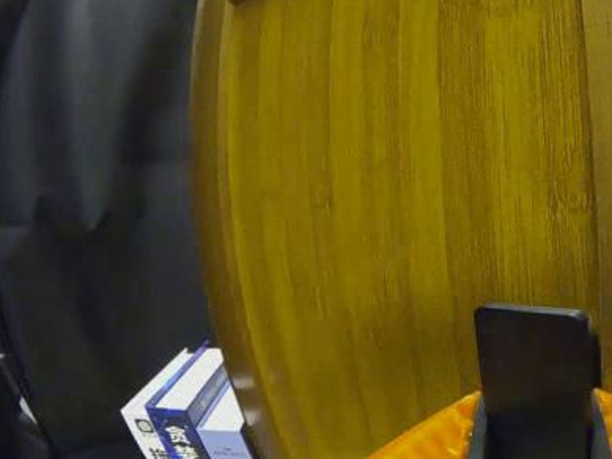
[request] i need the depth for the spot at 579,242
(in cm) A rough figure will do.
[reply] 13 centimeters
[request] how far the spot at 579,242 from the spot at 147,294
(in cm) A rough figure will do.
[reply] 65 centimeters
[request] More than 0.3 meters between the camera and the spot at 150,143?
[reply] Yes
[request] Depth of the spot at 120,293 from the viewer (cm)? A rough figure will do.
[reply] 68 centimeters
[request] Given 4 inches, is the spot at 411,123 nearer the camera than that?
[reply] No
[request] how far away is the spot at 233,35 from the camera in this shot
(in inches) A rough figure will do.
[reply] 10 inches
